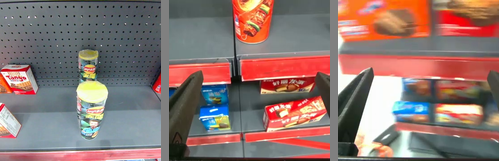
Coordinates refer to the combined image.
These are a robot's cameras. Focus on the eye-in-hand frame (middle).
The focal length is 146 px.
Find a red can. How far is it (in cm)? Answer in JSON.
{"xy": [251, 20], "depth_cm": 25.8}
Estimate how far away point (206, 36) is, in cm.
30.6
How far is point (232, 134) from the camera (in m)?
0.613
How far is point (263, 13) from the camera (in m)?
0.256
